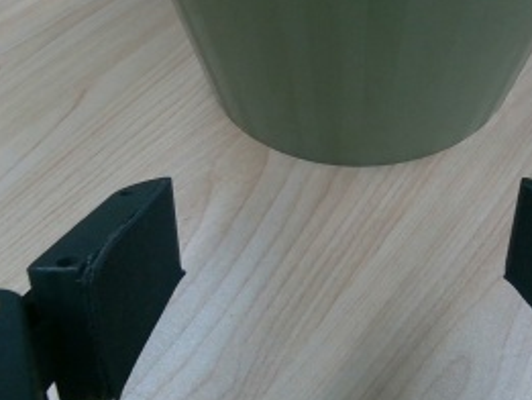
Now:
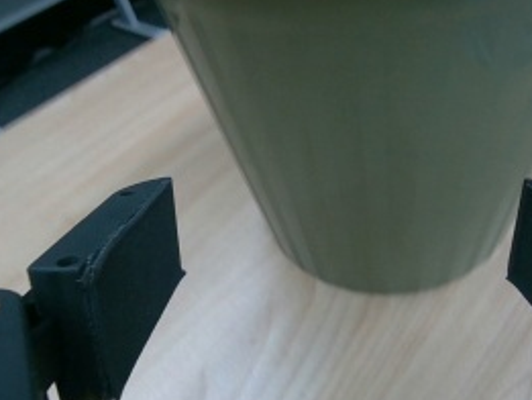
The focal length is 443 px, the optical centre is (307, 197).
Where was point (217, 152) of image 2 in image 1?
[152, 5]
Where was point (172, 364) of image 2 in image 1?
hidden
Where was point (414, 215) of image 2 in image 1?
[404, 28]
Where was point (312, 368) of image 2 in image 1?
[261, 248]
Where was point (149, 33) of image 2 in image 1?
out of view
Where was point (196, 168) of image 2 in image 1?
[125, 23]
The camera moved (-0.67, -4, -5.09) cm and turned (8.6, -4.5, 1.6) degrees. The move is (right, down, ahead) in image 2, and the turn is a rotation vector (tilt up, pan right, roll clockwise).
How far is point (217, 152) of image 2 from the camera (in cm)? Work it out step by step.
In image 1: (152, 5)
Lens distortion: small
Corrected for the turn = (152, 5) rotated by (-8.6, 4.5, -1.6) degrees = (193, 87)
Disparity in y = 87 - 152 = -65 px
Pixels from centre = 87 - 197 = -110 px
Depth = (focal length · move down - pixels from centre · move ahead) / disparity = (443 · (-4) - (-110) · (-5.09)) / (-65) = (-1772 - 559.9) / (-65) = -2331.9 / (-65) = 35.9 cm
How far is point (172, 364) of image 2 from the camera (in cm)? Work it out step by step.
In image 1: hidden, so can't triangulate
Depth ≈ 23.9 cm
